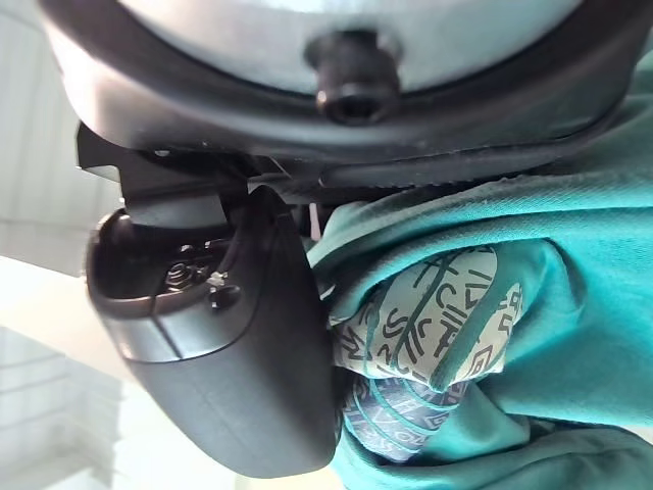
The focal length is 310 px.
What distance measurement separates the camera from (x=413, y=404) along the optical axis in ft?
0.256

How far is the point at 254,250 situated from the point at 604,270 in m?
0.085

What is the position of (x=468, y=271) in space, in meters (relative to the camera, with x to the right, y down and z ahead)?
(0.031, 0.005, 0.069)

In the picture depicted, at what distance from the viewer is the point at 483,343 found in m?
0.067

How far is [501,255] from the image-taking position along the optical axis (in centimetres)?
7.1

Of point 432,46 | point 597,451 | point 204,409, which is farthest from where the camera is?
point 597,451

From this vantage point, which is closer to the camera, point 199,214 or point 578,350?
point 199,214

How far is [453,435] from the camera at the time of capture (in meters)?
0.093

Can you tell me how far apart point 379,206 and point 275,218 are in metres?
0.027

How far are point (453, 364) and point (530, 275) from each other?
0.029 m

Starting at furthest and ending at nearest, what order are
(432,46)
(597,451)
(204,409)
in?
(597,451) → (204,409) → (432,46)

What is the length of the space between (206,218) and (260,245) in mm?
11

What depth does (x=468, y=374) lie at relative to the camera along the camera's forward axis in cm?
6.7

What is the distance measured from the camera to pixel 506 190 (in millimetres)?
65

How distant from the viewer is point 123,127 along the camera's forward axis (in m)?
0.054

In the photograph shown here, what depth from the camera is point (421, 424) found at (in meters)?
0.080

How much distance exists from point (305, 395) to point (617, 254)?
0.268ft

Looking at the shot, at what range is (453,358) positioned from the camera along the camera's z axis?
6.6 centimetres

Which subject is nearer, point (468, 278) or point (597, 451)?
point (468, 278)

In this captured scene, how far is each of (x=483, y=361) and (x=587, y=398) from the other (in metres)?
0.050

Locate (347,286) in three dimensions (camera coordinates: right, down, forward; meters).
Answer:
(0.004, 0.010, 0.080)

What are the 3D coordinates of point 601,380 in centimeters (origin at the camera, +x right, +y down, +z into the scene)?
(7.8, 3.8, 8.9)

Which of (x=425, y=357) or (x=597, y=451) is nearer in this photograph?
(x=425, y=357)
